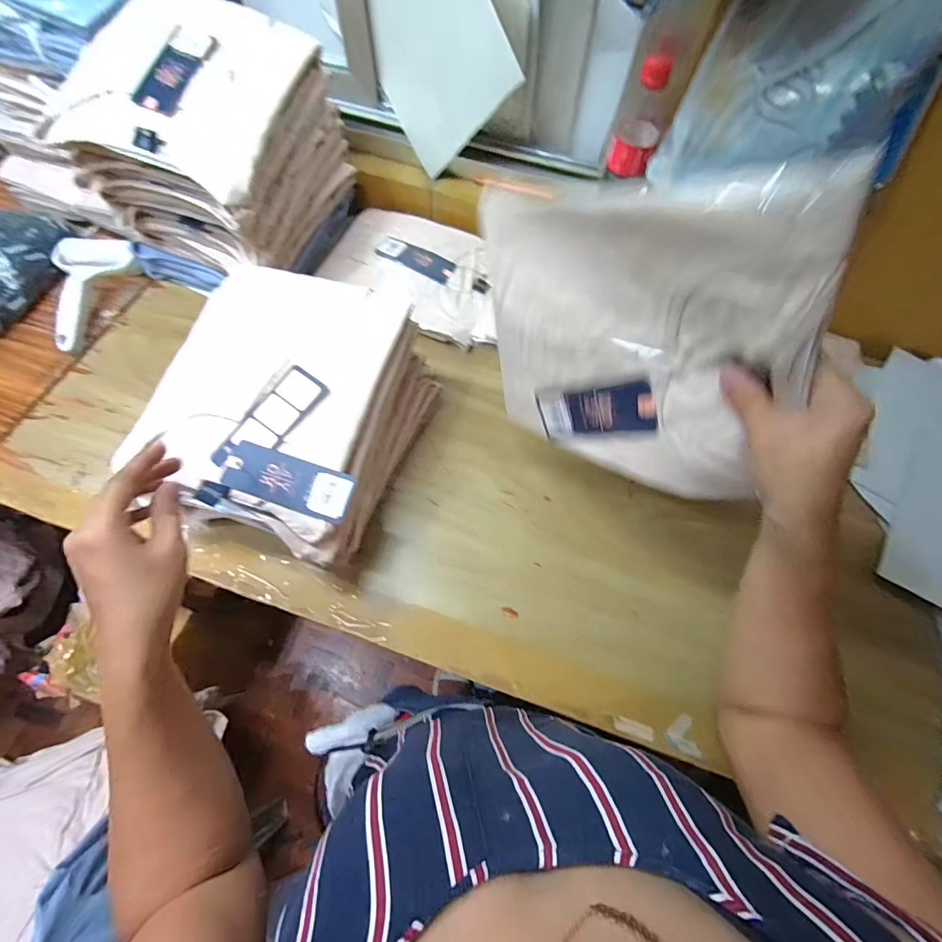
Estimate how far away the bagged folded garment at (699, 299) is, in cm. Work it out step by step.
Endpoints: (480, 214), (862, 214)
Actual size ≈ 28.8 cm
Apparent size = 862 − 480 = 382 px
Focal length ≈ 410 px
Depth = focal length × actual size ÷ apparent size = 410 × 28.8 ÷ 382 = 30.9 cm
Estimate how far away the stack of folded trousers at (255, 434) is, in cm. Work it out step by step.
Endpoints: (355, 286), (228, 519)
Actual size ≈ 29.5 cm
Apparent size = √((355 − 228)² + (519 − 286)²) = 265 px
Depth = focal length × actual size ÷ apparent size = 410 × 29.5 ÷ 265 = 45.6 cm
